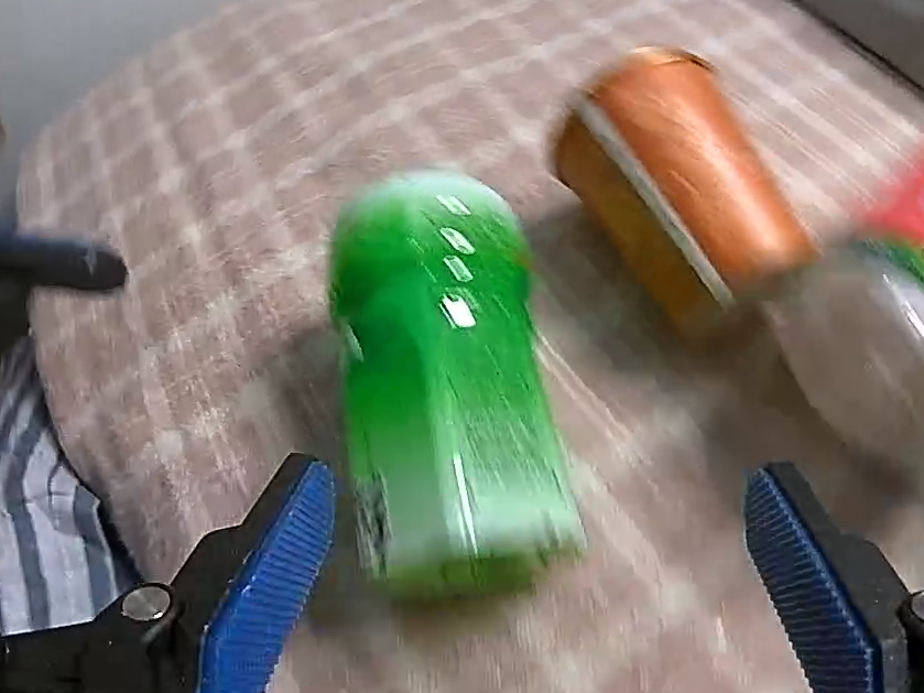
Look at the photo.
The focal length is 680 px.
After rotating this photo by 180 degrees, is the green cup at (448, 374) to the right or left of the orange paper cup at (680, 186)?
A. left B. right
B. right

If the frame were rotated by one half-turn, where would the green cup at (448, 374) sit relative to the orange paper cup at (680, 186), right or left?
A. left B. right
B. right

